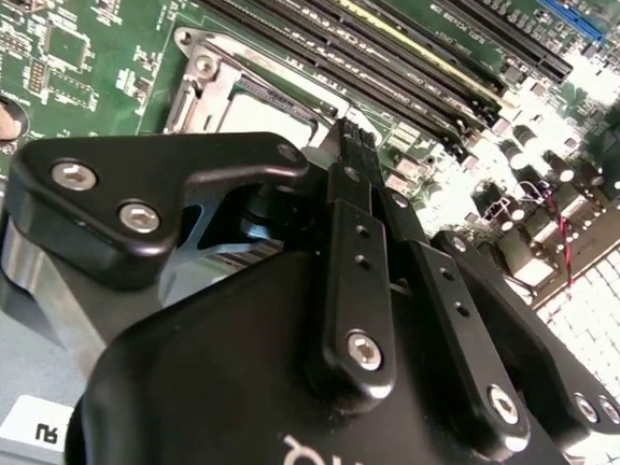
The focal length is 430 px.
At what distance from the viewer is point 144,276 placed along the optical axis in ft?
0.249

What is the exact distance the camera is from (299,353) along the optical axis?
0.236 ft

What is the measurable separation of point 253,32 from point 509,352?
0.153 m

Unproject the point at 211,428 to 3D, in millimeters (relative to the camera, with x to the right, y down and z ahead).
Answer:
(-13, 25, 55)

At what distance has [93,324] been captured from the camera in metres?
0.069

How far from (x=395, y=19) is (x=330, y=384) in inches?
5.85

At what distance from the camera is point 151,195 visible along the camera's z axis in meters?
0.081

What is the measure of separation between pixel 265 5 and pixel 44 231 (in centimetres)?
13.7

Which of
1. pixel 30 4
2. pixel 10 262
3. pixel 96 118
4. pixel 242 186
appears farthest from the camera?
pixel 96 118

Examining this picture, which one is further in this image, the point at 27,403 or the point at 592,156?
the point at 592,156

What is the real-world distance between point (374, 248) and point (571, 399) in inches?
2.02

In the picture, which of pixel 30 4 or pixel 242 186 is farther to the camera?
pixel 30 4

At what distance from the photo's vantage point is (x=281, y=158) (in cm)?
11.4

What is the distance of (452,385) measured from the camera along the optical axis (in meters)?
0.076

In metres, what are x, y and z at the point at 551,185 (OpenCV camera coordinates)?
(0.126, -0.024, 0.219)

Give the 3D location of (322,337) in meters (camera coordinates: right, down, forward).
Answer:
(0.002, 0.017, 0.069)

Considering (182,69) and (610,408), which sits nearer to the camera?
(610,408)

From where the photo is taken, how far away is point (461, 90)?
0.615ft

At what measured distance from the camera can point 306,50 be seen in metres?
0.181

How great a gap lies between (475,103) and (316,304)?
152 millimetres

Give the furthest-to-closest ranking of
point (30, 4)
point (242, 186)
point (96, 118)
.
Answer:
1. point (96, 118)
2. point (30, 4)
3. point (242, 186)

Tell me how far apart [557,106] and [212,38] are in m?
0.160

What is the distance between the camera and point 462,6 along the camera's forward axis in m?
0.167
